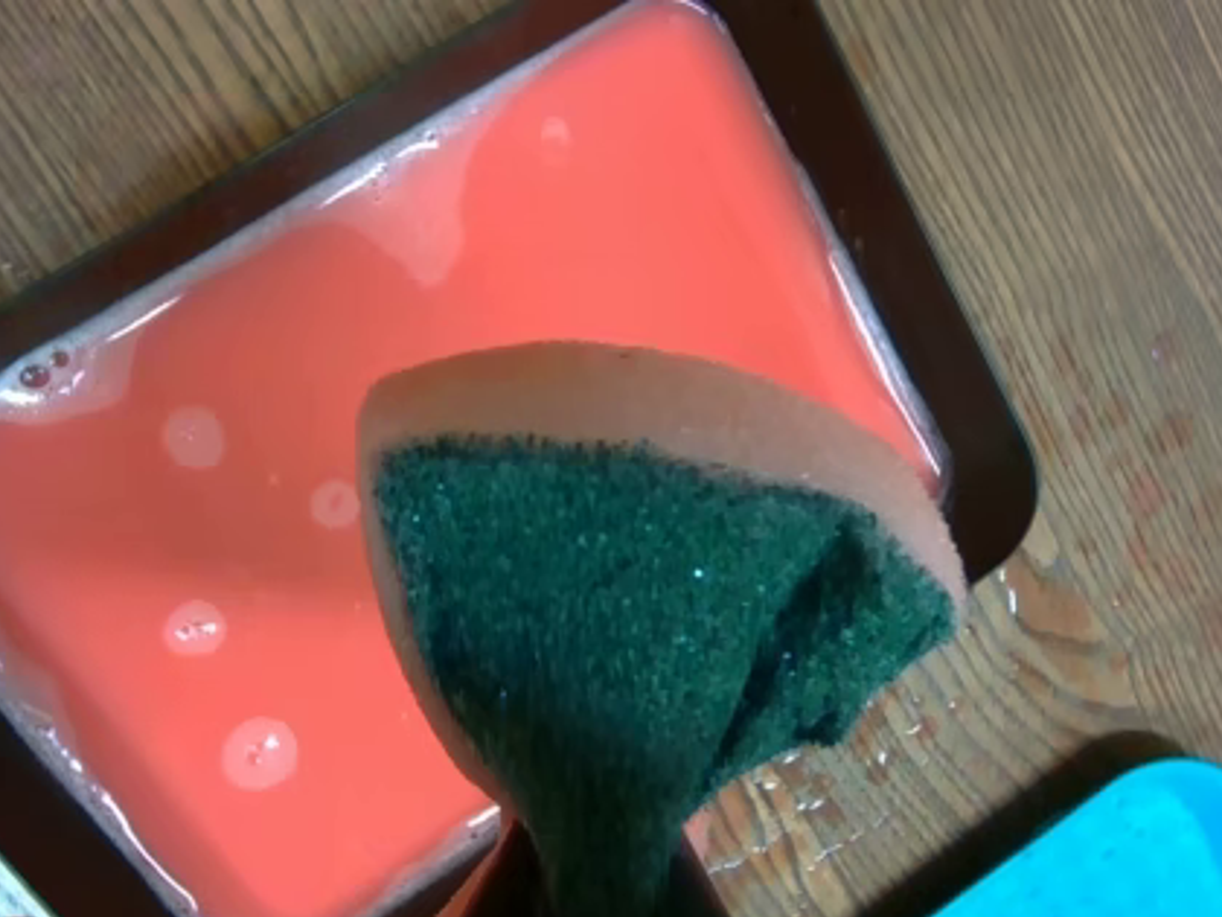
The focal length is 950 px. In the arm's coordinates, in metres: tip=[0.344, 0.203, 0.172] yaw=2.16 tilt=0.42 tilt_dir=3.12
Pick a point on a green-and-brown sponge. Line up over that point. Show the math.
Green-and-brown sponge: pixel (647, 630)
Going straight down, the gripper lands at: (581, 860)
Offset right in the picture ≈ 0.002 m
Offset up in the picture ≈ 0.028 m
Picture right, in the arm's axes = (cos(yaw), sin(yaw)) = (cos(2.16), sin(2.16)) = (-0.556, 0.831)
Picture up, in the arm's axes = (-sin(yaw), cos(yaw)) = (-0.831, -0.556)
Move = offset right * picture right + offset up * picture up = 0.002 * (-0.556, 0.831) + 0.028 * (-0.831, -0.556) = (-0.024, -0.014) m
Goal = tip + move = (0.344, 0.203) + (-0.024, -0.014) = (0.320, 0.189) m
Length of the move = sqrt((-0.024)^2 + (-0.014)^2) = 0.028 m
Lined up already (within 0.02 m)? 0.028 >= 0.02, so no
